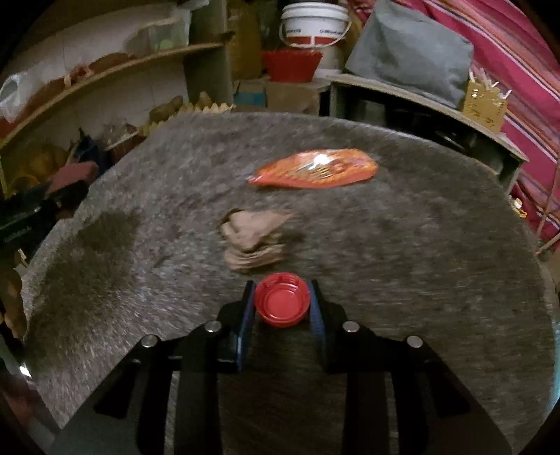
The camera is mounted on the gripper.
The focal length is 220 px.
**What depth would a depth sensor at the camera report for the flat orange snack wrapper at [315, 169]?
Options: 2.3 centimetres | 10.9 centimetres | 5.0 centimetres | 23.7 centimetres**
23.7 centimetres

**Say how far the flat orange snack wrapper at [315, 169] is from the spot at pixel [288, 269].
Options: 13.1 centimetres | 3.3 centimetres | 6.6 centimetres | 1.7 centimetres**
13.1 centimetres

**Say the depth of the crumpled brownish paper wad at [254, 238].
Options: 2.9 centimetres | 6.3 centimetres | 30.3 centimetres | 13.8 centimetres**
13.8 centimetres

**How far into the scene is the red bottle cap at [282, 305], counting from the camera?
Options: 16.5 centimetres | 10.8 centimetres | 25.2 centimetres | 7.1 centimetres**
10.8 centimetres

**At what distance from the camera does the spot at pixel [445, 272] appear?
Options: 14.4 centimetres | 7.1 centimetres**
14.4 centimetres

**Compared to the spot at pixel [452, 301], how much farther from the lens is the spot at pixel [277, 111]?
Options: 9.5 centimetres | 16.8 centimetres | 53.0 centimetres | 29.9 centimetres**
53.0 centimetres

**Is the spot at pixel [442, 358] further away from the camera than the spot at pixel [349, 257]?
Options: No | Yes**
No

**Checking: how far is the spot at pixel [288, 269] from my camera right now?
Options: 15.8 centimetres | 5.4 centimetres | 9.2 centimetres**
15.8 centimetres

